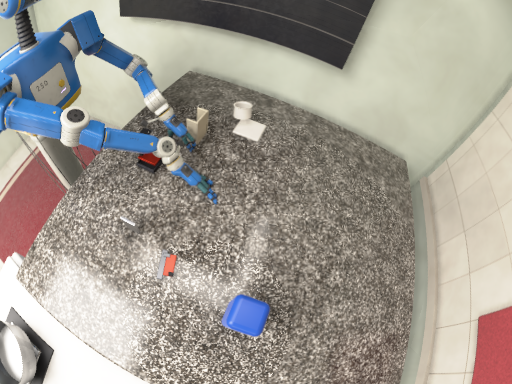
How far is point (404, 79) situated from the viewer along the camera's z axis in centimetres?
92.3

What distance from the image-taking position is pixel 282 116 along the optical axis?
1.192m

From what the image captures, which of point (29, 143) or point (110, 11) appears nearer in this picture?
point (110, 11)

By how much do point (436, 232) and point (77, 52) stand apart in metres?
1.882

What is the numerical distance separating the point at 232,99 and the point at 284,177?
56.3 cm

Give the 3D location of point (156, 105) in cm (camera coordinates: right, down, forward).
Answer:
(-37.2, -32.3, 75.9)

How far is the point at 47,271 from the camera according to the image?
0.534 metres

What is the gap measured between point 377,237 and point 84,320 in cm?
116.5

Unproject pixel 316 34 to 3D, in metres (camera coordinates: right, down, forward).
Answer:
(0.278, -0.724, 0.855)

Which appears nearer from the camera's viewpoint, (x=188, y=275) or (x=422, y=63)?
(x=188, y=275)

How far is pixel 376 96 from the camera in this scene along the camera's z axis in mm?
1070

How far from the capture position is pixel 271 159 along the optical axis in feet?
3.288

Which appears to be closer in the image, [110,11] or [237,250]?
[237,250]

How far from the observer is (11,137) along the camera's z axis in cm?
147.8

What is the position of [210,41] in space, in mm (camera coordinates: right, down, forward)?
(-268, -887, 1130)

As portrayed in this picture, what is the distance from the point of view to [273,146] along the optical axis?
1049mm

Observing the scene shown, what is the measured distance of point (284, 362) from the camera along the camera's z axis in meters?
0.573

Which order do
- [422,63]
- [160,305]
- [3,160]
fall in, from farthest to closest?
[3,160]
[422,63]
[160,305]

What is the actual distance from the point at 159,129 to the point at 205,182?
0.394 metres

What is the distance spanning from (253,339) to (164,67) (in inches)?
65.26

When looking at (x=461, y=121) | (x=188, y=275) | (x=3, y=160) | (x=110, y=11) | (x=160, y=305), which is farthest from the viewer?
(x=3, y=160)

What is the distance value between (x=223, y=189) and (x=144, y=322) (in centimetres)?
55.3

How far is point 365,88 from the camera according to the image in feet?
3.485
